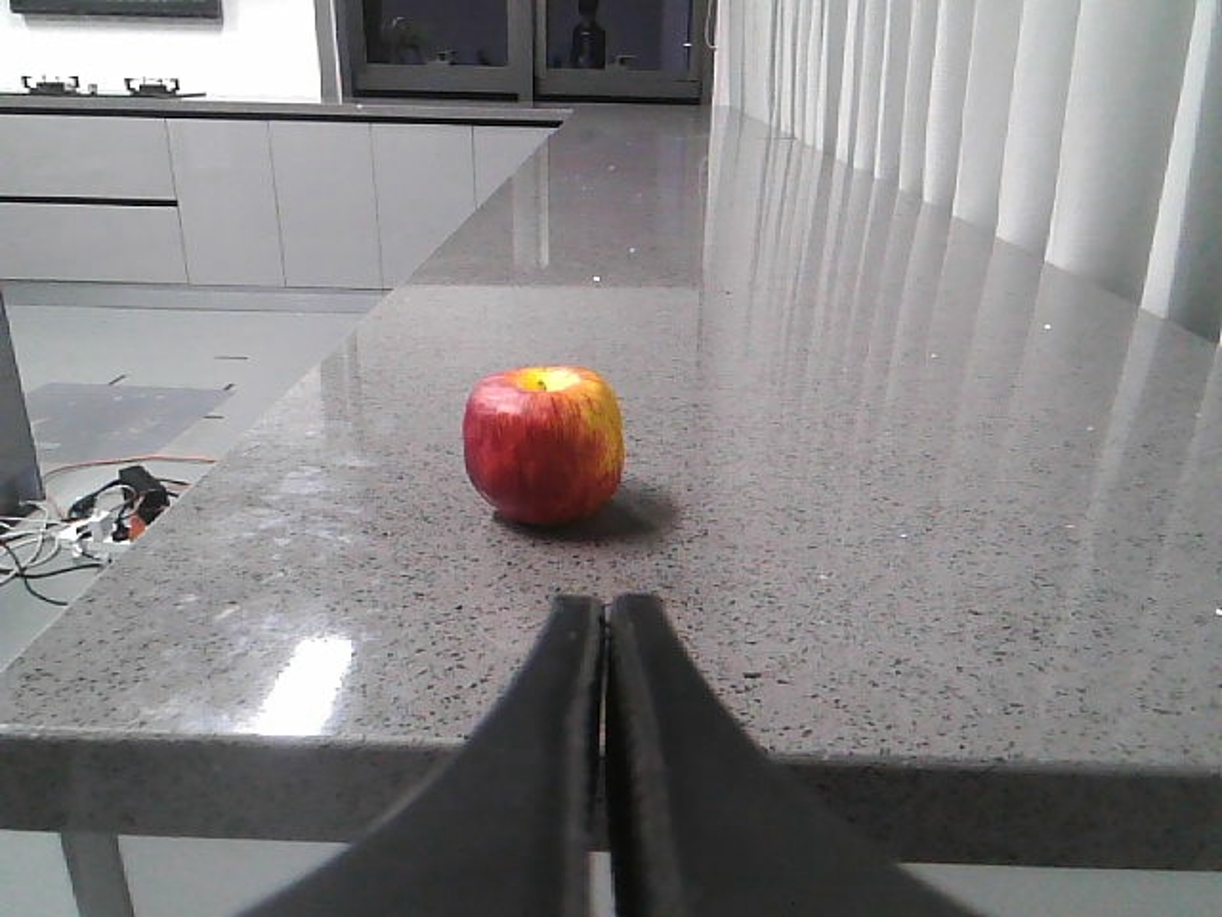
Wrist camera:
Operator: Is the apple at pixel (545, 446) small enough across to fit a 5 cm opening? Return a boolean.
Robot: false
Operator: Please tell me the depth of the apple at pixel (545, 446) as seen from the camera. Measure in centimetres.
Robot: approximately 38.9 cm
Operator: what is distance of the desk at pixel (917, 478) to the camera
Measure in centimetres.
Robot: approximately 48.0 cm
